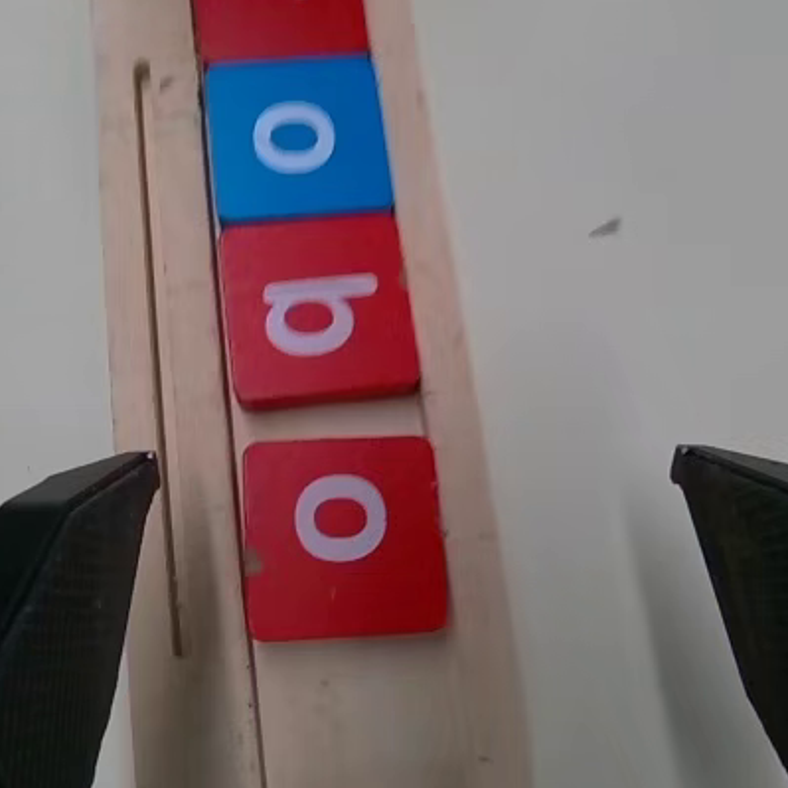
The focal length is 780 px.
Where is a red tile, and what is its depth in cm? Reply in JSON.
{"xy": [362, 571], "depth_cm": 12.1}
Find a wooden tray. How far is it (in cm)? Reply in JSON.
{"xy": [283, 753], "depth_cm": 11.9}
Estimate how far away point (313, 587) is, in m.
0.120
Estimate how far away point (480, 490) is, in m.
0.135
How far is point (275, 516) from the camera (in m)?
0.123
